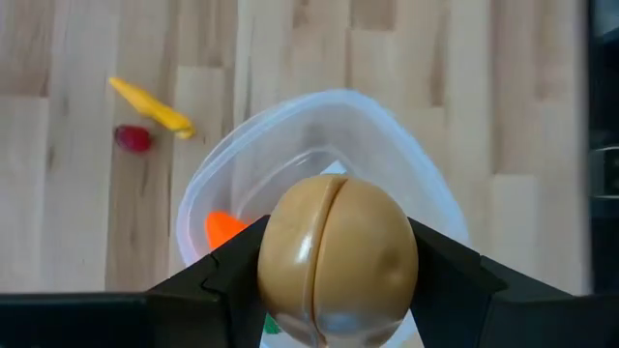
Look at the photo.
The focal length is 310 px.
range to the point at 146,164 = 233 millimetres
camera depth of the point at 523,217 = 276 millimetres
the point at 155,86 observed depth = 236 millimetres
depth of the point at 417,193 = 262 millimetres
